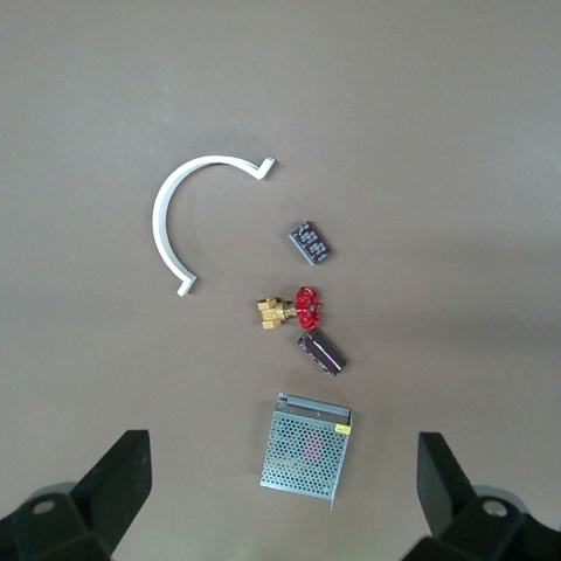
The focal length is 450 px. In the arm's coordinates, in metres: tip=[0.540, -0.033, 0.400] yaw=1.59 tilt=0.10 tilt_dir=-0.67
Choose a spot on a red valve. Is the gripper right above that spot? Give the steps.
Red valve: pixel (306, 298)
Going straight down, the gripper lands at: (325, 280)
Offset right in the image: about -0.021 m
Offset up in the image: about -0.016 m
Image right, in the arm's axes = (cos(yaw), sin(yaw)) = (cos(1.59), sin(1.59)) = (-0.019, 1.000)
Image up, in the arm's axes = (-sin(yaw), cos(yaw)) = (-1.000, -0.019)
Move = offset right * image right + offset up * image up = -0.021 * (-0.019, 1.000) + (-0.016) * (-1.000, -0.019) = (0.016, -0.021) m
New position = tip + move = (0.540, -0.033) + (0.016, -0.021) = (0.556, -0.054) m
Distance to move = sqrt(0.016^2 + (-0.021)^2) = 0.026 m
Lined up (within 0.02 m)? 0.026 >= 0.02, so no
